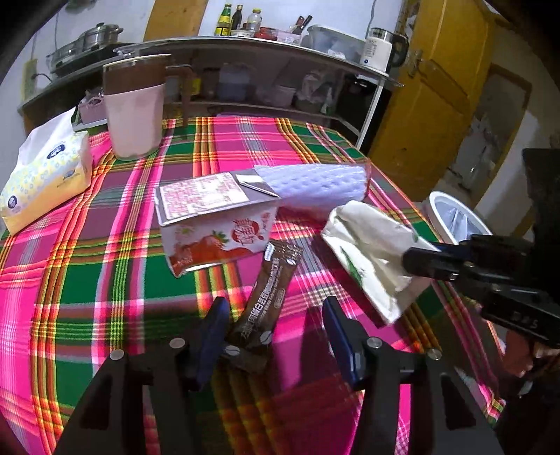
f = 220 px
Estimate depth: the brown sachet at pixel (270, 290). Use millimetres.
About 138 mm.
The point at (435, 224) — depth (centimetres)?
About 25.8 cm.
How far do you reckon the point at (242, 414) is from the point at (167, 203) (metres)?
About 0.121 m.
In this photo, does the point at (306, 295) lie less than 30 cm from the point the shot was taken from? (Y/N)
Y.
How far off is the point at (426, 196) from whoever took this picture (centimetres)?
About 141.5 cm.
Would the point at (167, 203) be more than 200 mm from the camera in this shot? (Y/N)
N.
